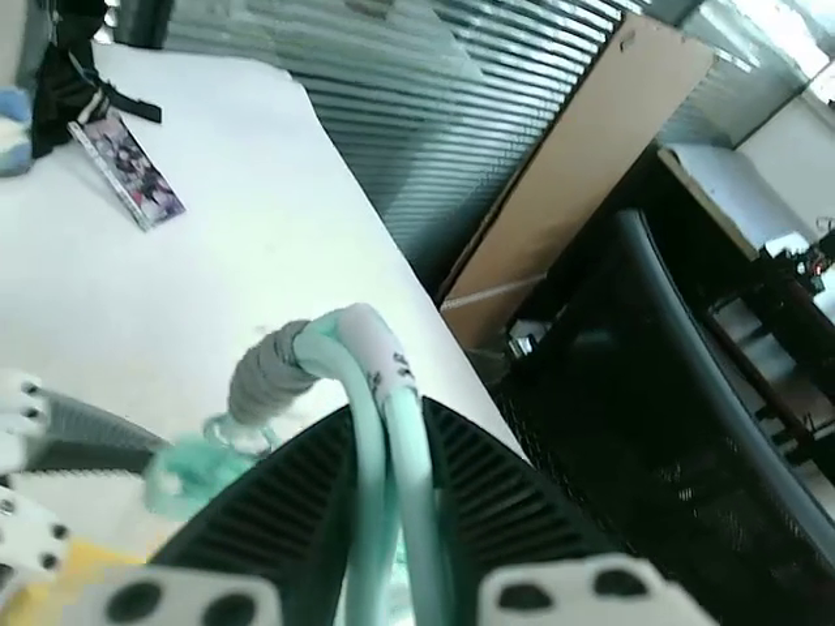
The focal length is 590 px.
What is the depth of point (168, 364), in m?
0.45
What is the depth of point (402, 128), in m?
0.97
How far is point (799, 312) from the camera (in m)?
1.10
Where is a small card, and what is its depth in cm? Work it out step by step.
Pixel: (144, 189)
Endpoints: (108, 181), (145, 154)
Size in pixels = sqrt((145 - 108)**2 + (181 - 154)**2) = 46 px
Physical size ~ 4.2 cm
Distance from the camera = focal length * physical size / size in pixels = 590 * 4.2 / 46 = 53.9 cm
